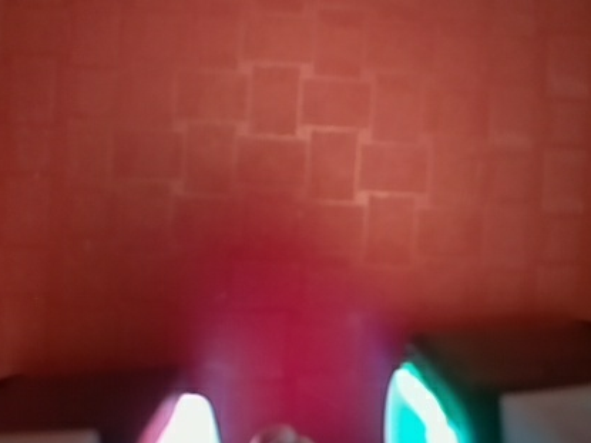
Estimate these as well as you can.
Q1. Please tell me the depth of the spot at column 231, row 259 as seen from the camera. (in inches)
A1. Approx. 2.5 in.

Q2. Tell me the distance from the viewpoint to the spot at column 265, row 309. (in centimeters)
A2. Approx. 6.4 cm.

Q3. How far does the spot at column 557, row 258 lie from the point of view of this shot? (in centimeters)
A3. Approx. 6.5 cm.

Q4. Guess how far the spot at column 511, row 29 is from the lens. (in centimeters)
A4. Approx. 6.5 cm.

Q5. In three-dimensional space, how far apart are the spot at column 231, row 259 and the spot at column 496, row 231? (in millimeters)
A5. Approx. 37 mm.

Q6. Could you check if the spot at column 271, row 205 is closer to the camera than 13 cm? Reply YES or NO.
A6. YES.

